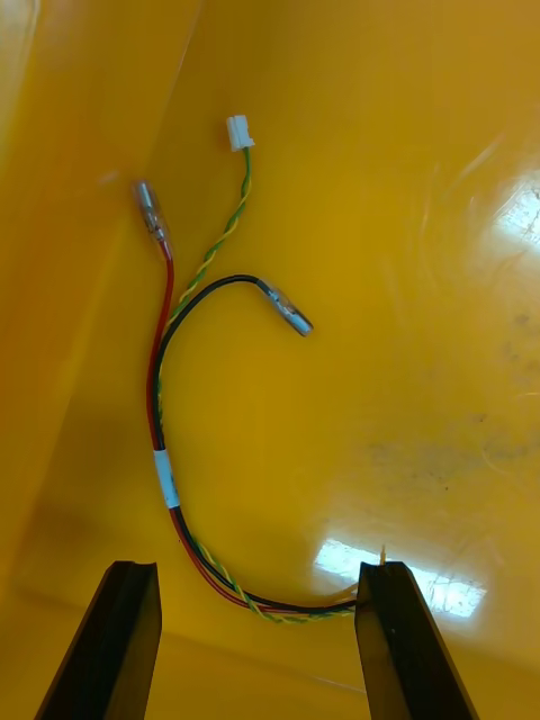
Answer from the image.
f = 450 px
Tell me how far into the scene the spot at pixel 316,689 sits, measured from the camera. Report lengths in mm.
about 186 millimetres

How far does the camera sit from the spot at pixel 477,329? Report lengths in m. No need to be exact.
about 0.14 metres

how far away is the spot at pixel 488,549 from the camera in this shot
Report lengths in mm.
about 169 millimetres

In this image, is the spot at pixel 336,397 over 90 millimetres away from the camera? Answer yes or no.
yes

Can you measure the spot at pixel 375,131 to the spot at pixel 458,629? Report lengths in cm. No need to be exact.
about 19 centimetres

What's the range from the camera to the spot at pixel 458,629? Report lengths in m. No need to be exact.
about 0.18 metres

